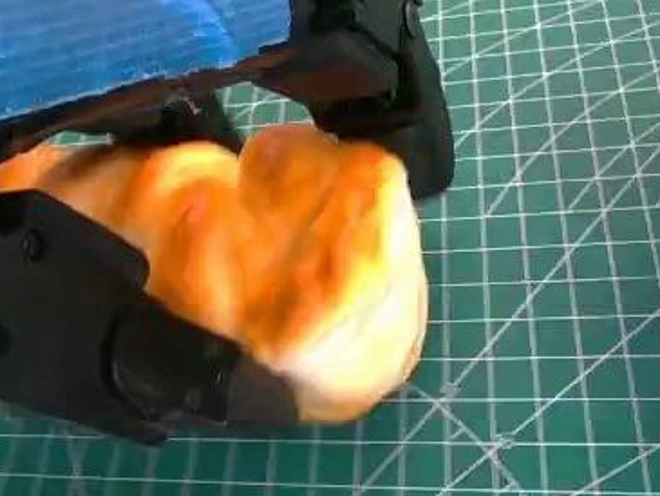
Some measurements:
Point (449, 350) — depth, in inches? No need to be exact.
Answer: It's 7 in away.
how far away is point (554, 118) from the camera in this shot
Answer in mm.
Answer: Estimated at 198 mm.
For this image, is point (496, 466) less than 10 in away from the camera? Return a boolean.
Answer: true
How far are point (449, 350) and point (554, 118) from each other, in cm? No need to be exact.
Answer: It's about 8 cm.
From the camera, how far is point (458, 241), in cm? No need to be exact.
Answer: I'd estimate 18 cm.
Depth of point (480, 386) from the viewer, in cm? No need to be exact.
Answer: Point (480, 386) sits about 16 cm away.
